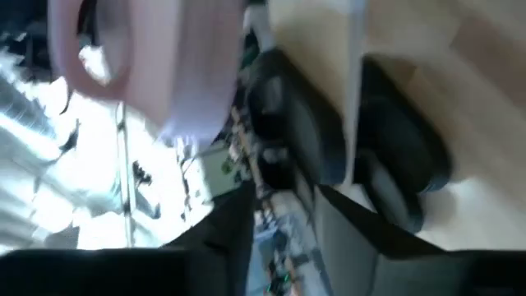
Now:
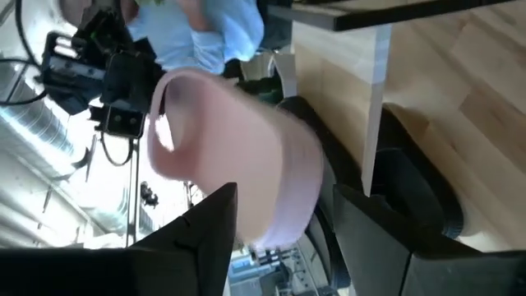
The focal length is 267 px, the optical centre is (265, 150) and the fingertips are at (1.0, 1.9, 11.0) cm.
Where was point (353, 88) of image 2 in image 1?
[330, 27]
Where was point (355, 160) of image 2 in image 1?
[335, 108]
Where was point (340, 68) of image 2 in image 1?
[316, 7]
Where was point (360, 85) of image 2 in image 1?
[337, 21]
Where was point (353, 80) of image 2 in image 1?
[330, 18]
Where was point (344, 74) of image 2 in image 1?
[322, 14]
